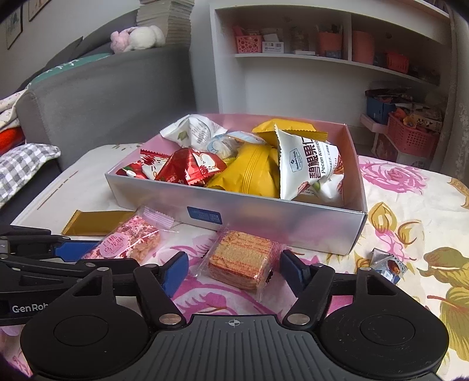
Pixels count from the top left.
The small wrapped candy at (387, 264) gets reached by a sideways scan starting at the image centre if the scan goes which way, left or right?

Right

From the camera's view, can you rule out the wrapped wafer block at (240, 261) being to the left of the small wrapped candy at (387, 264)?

No

